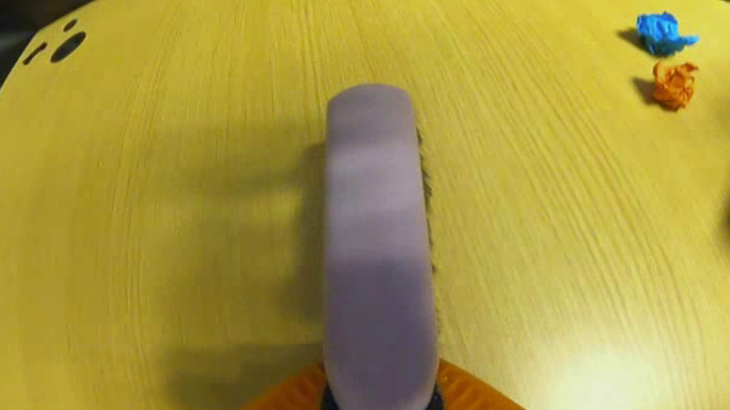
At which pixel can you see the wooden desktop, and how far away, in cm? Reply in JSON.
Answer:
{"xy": [182, 227], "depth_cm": 19.6}

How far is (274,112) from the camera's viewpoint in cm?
21.9

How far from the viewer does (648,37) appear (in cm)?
19.5

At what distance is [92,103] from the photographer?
0.257 meters

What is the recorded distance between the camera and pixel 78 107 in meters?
0.258

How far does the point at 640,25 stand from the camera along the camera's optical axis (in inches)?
7.80

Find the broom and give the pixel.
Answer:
(377,227)

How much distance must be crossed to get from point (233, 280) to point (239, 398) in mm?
65

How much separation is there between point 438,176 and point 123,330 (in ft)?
0.631

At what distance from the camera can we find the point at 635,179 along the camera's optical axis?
6.70 inches

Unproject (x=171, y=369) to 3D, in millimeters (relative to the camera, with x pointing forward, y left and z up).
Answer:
(161, 96, -94)

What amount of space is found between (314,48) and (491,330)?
218 millimetres

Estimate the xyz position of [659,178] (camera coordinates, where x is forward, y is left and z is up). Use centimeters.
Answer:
(16.8, -16.0, 1.4)

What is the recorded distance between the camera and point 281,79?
9.05 inches

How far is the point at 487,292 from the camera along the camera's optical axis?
0.161m

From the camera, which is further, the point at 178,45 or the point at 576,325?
the point at 178,45

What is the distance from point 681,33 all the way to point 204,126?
0.368 metres
